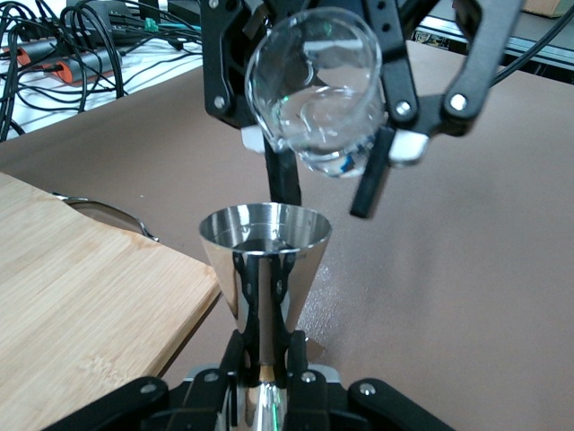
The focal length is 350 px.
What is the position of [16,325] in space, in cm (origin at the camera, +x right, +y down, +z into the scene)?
(-16.0, 6.2, 20.2)

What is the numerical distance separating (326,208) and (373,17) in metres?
0.221

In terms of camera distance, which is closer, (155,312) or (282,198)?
(282,198)

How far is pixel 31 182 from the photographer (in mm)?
316

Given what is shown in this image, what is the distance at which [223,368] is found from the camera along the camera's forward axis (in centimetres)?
12.6

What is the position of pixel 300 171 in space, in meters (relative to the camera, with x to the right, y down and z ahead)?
(0.012, -0.054, 0.399)

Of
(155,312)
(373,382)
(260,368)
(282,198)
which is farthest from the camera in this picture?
(155,312)

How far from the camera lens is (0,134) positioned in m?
0.368

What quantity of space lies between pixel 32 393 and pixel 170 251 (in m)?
0.114

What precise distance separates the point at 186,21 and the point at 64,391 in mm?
754

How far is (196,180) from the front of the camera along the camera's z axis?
1.180 ft

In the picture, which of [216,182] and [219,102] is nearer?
[219,102]

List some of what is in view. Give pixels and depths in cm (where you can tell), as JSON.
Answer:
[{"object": "beaker", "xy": [315, 94]}, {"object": "board", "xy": [81, 315], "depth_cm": 21.2}, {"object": "upright jigger", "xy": [264, 259], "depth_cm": 10.6}]

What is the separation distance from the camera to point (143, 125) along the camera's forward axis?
0.430 meters

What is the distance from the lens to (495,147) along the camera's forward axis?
0.533 meters

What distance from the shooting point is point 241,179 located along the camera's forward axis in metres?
0.373

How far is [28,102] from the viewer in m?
0.434

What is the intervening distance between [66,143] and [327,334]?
34.1 cm
